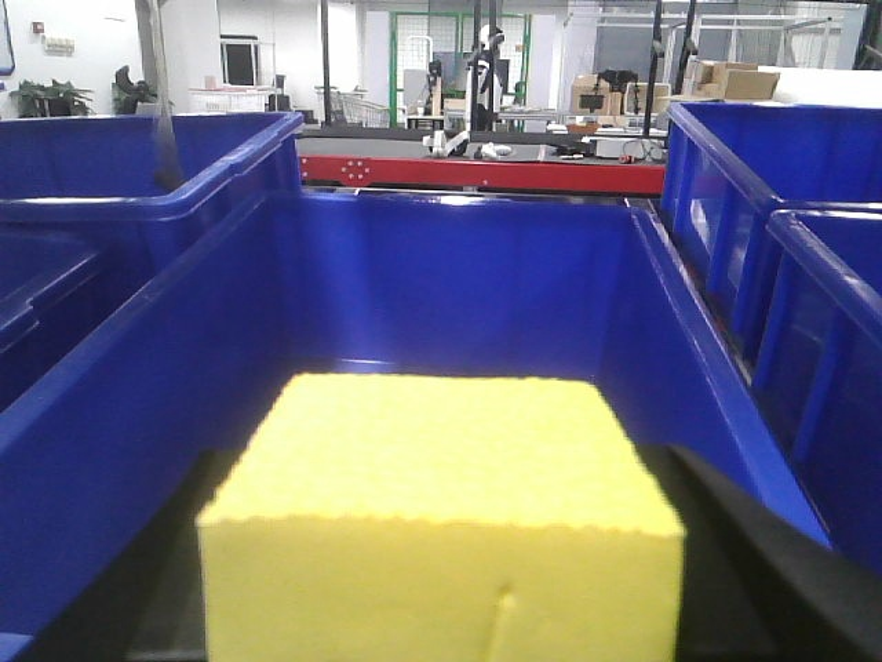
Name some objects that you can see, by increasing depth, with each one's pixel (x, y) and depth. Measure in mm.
blue plastic bin: [50, 283]; 454 mm
blue plastic bin: [817, 379]; 489 mm
blue plastic bin: [284, 286]; 647 mm
blue plastic bin: [729, 167]; 708 mm
blue plastic bin: [93, 178]; 841 mm

